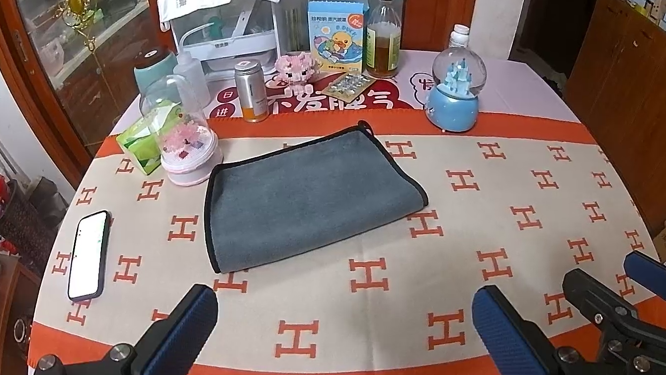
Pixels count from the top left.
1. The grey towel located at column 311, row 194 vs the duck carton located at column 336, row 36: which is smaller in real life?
the duck carton
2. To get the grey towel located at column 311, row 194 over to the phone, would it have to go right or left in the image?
left
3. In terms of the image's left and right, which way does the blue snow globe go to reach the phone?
left
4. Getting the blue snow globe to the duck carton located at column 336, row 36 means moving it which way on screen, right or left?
left
